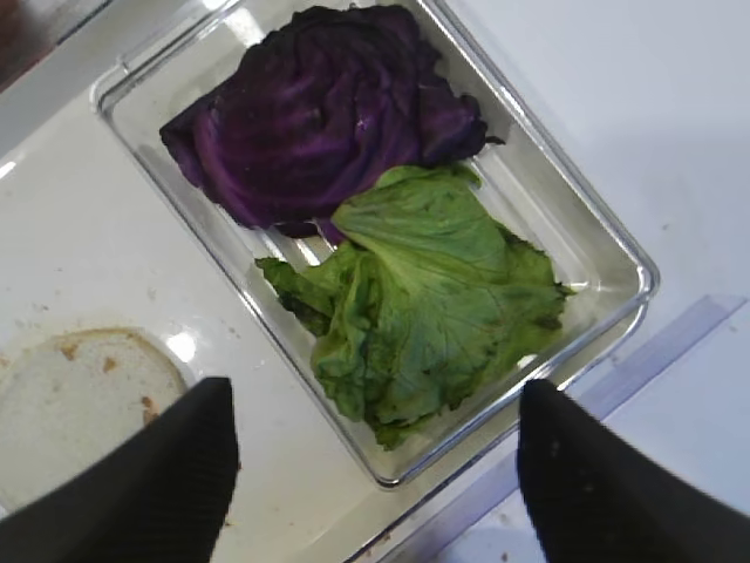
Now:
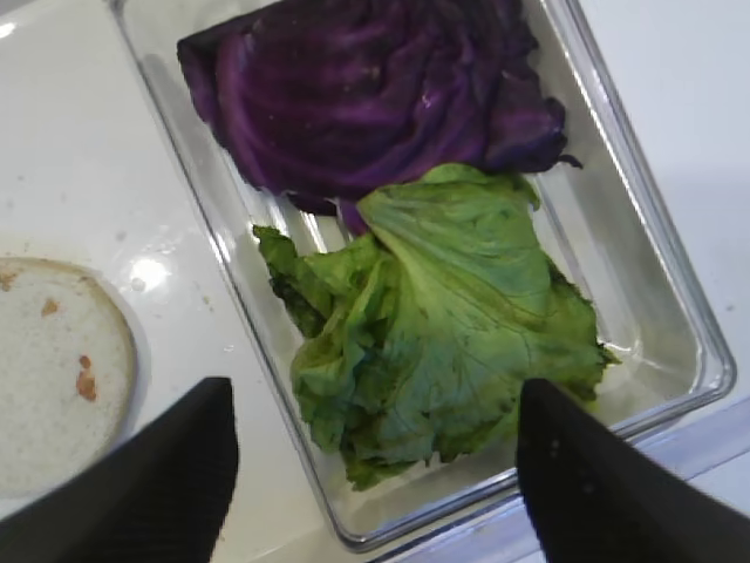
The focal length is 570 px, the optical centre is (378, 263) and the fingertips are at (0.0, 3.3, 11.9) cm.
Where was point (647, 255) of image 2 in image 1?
[578, 202]
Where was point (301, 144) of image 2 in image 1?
[275, 184]
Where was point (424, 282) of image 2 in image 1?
[399, 266]
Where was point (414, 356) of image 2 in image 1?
[405, 327]
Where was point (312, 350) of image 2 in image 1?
[324, 344]
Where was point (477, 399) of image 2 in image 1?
[465, 350]
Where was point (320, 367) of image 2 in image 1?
[332, 354]
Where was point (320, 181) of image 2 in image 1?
[297, 208]
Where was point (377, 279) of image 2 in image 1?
[360, 273]
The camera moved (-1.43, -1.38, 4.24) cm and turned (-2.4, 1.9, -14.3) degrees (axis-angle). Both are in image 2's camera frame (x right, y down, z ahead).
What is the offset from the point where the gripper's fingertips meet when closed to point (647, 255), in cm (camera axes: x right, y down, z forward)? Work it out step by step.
Same point in image 1: (578, 202)
Lens distortion: small
Without the rotation = (578, 202) rotated by (2.4, -1.9, 14.3) degrees = (570, 227)
Parallax in x = 570 - 647 = -77 px
Pixels from centre = 570 - 378 = 192 px
Depth = (focal length * move right - pixels from centre * move ahead) / parallax = (570 * (-1.43) - 192 * 4.24) / (-77) = (-815.1 - 814.08) / (-77) = -1629.18 / (-77) = 21.2 cm
Right of the camera = (x - centre x) * depth / focal length = (647 - 378) * 21.2 / 570 = 10.0 cm
Down from the camera = (y - centre y) * depth / focal length = (255 - 263) * 21.2 / 570 = -0.3 cm
From the fingertips = (right, down, depth) - fingertips = (10.0, -0.3, 21.2) - (0.0, 3.3, 11.9) = (10.0, -3.6, 9.3) cm
Is that point where the fingertips would close? no
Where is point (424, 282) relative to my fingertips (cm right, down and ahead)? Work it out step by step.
Same point in image 1: (399, 266)
Lens distortion: small
Without the rotation = (399, 266) rotated by (2.4, -1.9, 14.3) degrees = (382, 245)
Parallax in x = 382 - 424 = -42 px
Pixels from centre = 382 - 378 = 4 px
Depth = (focal length * move right - pixels from centre * move ahead) / parallax = (570 * (-1.43) - 4 * 4.24) / (-42) = (-815.1 - 16.96) / (-42) = -832.06 / (-42) = 19.8 cm
Right of the camera = (x - centre x) * depth / focal length = (424 - 378) * 19.8 / 570 = 1.6 cm
Down from the camera = (y - centre y) * depth / focal length = (282 - 263) * 19.8 / 570 = 0.7 cm
From the fingertips = (right, down, depth) - fingertips = (1.6, 0.7, 19.8) - (0.0, 3.3, 11.9) = (1.6, -2.6, 7.9) cm
Is that point where the fingertips would close? no
